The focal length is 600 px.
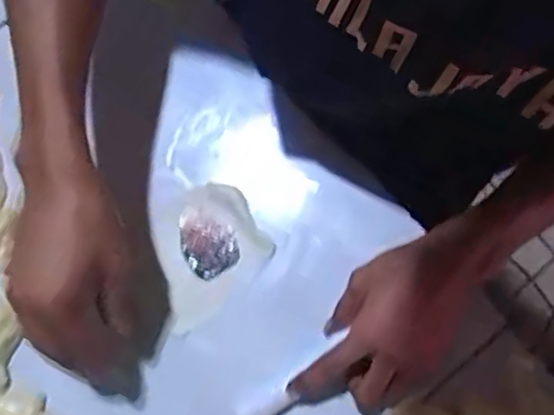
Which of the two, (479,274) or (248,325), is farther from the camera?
(248,325)

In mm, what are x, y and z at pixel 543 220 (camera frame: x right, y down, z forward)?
(188, 9, 414)

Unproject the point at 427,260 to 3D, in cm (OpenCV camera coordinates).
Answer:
(11.2, 3.9, 43.9)

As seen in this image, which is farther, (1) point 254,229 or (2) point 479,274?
(1) point 254,229

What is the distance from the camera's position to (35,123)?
1.329 ft

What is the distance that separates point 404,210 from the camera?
0.509 metres

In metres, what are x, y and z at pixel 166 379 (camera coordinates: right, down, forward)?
(-0.089, 0.139, 0.498)

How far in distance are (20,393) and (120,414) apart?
8.1cm

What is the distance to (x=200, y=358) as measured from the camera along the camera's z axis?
1.640ft

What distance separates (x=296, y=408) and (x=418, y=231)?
0.175m

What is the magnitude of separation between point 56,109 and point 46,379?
8.99 inches

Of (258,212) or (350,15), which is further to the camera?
(258,212)

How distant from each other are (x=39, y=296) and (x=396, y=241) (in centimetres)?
27.9

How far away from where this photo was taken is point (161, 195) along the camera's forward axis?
0.525 m

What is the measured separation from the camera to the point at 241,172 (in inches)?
20.85

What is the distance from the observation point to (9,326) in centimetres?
50.2

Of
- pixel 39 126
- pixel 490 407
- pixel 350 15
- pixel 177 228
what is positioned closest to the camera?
pixel 350 15

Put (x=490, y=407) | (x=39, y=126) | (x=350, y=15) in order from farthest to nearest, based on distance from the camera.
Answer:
(x=490, y=407) → (x=39, y=126) → (x=350, y=15)

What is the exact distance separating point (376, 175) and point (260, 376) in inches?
7.69

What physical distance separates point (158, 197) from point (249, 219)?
79 mm

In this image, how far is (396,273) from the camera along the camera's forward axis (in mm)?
438

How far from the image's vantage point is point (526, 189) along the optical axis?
1.366ft

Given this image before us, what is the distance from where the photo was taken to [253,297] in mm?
511
